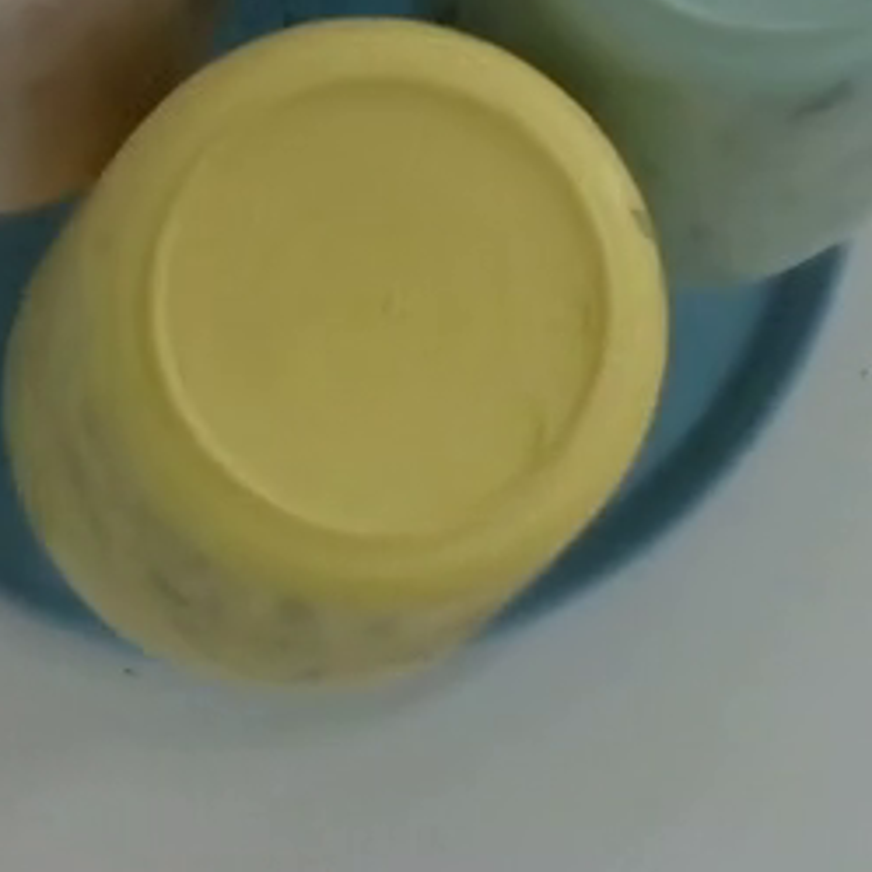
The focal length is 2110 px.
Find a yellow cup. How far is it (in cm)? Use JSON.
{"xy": [337, 351], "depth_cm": 21.2}
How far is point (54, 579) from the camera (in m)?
0.35
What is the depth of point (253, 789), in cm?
35.4
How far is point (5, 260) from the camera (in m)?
0.35
